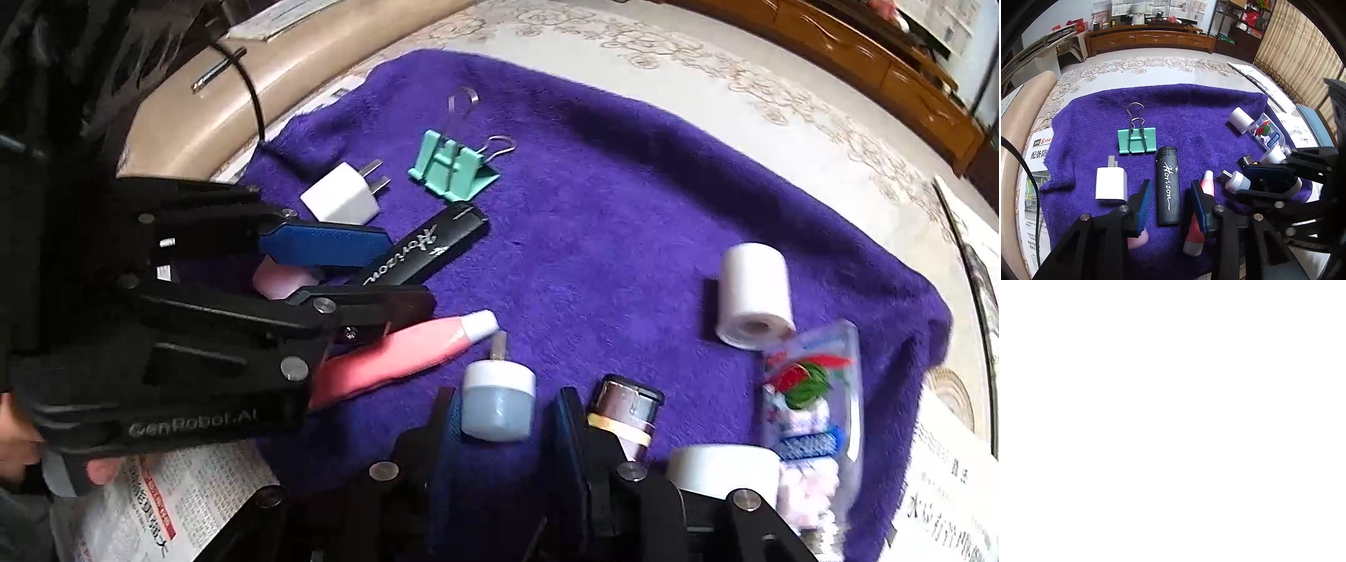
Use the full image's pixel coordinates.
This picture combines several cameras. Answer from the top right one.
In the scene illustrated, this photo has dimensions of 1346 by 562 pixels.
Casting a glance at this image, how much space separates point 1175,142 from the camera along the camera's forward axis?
0.519 feet

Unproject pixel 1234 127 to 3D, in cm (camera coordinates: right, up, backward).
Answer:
(9.6, 3.4, -18.6)

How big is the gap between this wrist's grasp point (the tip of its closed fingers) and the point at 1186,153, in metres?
0.04

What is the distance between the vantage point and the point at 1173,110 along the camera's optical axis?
0.18 meters

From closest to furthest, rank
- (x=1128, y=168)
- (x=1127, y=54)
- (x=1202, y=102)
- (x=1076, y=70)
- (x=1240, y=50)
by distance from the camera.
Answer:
(x=1128, y=168) → (x=1202, y=102) → (x=1076, y=70) → (x=1127, y=54) → (x=1240, y=50)

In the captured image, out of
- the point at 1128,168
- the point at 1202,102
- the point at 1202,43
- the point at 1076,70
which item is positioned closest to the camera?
the point at 1128,168

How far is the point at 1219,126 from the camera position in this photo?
183 millimetres

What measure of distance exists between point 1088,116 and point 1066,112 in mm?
33

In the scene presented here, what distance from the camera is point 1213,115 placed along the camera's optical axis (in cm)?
19.5

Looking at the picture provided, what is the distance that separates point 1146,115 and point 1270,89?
0.45m

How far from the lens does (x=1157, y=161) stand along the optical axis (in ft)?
0.45

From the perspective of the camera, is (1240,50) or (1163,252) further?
(1240,50)

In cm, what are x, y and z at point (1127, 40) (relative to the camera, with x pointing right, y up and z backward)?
(-58.0, 143.9, -121.6)

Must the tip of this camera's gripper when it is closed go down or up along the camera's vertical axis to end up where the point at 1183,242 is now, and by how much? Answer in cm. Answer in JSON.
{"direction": "down", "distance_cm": 5.2}

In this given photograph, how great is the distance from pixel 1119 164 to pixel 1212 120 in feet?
0.46

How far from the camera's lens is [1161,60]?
0.973 ft

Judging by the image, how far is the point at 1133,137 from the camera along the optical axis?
0.14 m

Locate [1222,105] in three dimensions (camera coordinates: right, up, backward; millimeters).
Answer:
(84, 74, -200)

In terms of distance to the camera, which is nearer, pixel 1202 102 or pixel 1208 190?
pixel 1208 190

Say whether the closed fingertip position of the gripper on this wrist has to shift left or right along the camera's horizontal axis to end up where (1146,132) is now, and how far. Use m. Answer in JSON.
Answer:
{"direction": "left", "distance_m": 0.027}

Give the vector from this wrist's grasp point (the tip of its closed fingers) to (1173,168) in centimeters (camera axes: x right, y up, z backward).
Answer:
(0.2, 1.7, 0.2)

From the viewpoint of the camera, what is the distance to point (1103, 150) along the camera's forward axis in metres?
0.14

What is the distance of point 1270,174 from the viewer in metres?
0.11

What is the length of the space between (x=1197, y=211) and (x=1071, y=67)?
77.79 inches

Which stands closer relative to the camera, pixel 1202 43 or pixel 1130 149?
pixel 1130 149

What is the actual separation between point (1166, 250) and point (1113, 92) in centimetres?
19.0

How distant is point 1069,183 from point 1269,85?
0.60m
